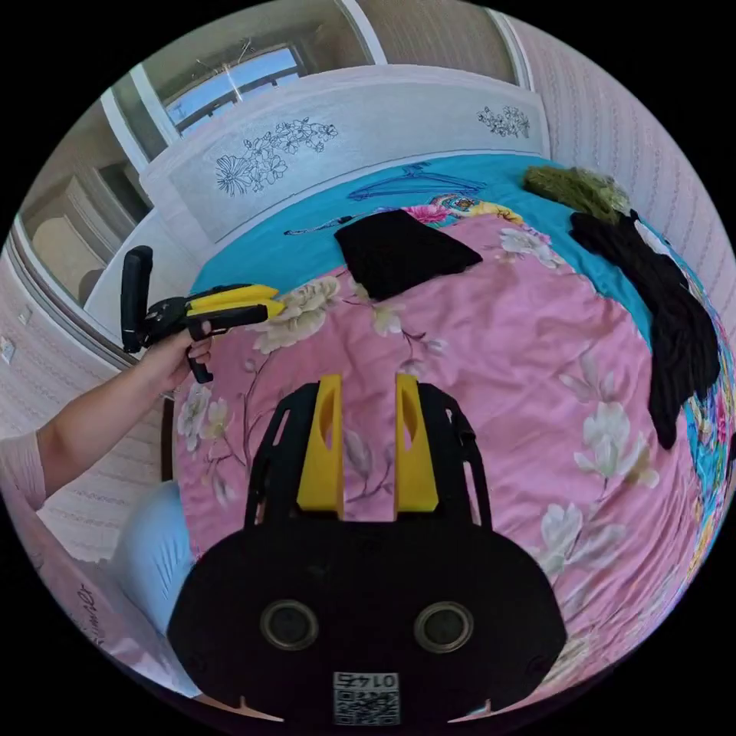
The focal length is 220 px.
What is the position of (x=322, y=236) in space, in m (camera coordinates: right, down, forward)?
(-0.112, -0.345, 0.464)

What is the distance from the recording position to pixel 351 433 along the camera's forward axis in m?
0.23

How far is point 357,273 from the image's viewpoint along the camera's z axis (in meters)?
0.35

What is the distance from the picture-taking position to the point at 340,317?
0.31 meters

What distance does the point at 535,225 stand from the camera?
0.32 meters

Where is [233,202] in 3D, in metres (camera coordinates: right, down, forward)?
(-0.454, -0.584, 0.503)

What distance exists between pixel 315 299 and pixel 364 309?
0.10 metres

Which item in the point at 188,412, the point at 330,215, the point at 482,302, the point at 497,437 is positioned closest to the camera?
the point at 497,437

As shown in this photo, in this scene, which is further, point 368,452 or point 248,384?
point 248,384

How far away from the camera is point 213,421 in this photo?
0.28m

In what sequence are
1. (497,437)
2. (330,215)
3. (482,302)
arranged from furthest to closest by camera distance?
(330,215), (482,302), (497,437)

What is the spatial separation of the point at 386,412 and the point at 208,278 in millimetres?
707

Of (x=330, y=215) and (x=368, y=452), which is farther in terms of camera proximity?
(x=330, y=215)

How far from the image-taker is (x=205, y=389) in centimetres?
31.7

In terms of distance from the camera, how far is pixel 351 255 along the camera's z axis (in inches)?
15.02

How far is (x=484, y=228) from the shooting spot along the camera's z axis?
1.090ft

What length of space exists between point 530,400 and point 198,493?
1.491 feet

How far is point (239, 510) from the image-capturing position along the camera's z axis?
0.21 meters

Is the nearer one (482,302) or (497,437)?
(497,437)

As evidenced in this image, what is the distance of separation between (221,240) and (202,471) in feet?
2.51

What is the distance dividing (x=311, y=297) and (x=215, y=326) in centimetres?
19.6

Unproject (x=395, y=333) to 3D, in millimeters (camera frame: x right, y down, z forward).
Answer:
(35, -54, 271)

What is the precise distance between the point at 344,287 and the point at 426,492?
1.133 feet
